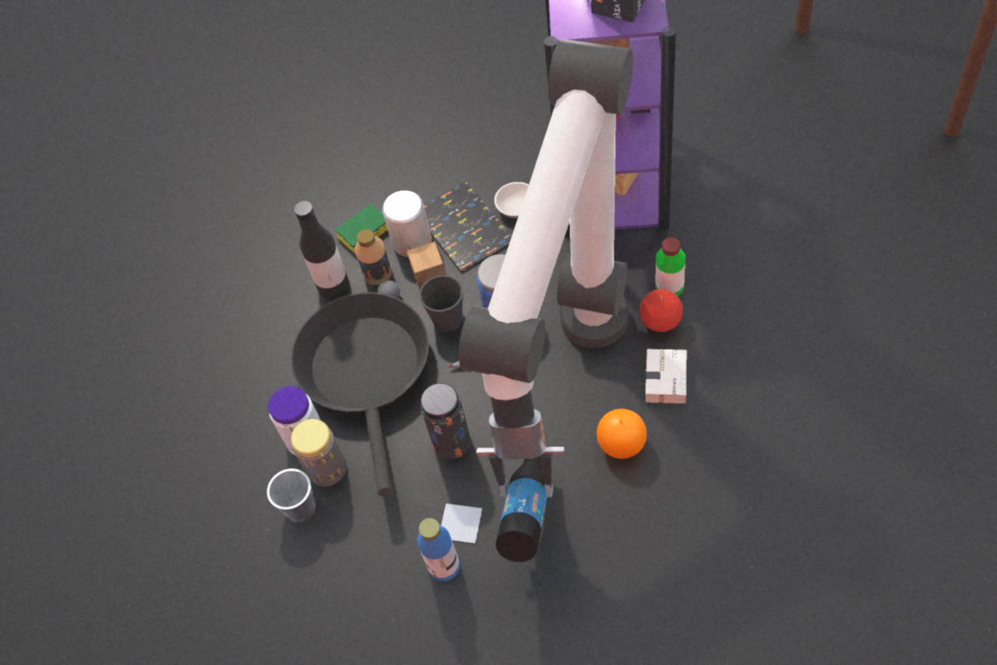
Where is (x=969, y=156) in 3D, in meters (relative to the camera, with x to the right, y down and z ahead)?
(0.866, -0.323, 2.126)

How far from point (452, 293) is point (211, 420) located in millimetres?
471

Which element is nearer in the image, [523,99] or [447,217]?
[447,217]

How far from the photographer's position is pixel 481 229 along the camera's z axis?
7.026 feet

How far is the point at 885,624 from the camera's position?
1.686 m

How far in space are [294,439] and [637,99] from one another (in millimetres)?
769

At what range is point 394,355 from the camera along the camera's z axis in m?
2.019

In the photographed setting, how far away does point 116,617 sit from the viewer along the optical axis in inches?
71.48

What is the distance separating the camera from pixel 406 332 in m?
2.043

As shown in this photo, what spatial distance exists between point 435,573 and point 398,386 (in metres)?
0.358

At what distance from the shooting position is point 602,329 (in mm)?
1966

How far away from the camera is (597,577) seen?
1.769 metres

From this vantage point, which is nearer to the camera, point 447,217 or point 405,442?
point 405,442

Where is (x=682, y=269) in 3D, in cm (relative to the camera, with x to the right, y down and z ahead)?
(31.4, -10.8, 197.0)

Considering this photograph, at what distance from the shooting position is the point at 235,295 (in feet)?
6.988

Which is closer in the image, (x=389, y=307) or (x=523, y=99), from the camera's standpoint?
(x=389, y=307)

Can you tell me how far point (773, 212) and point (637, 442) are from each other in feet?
1.834
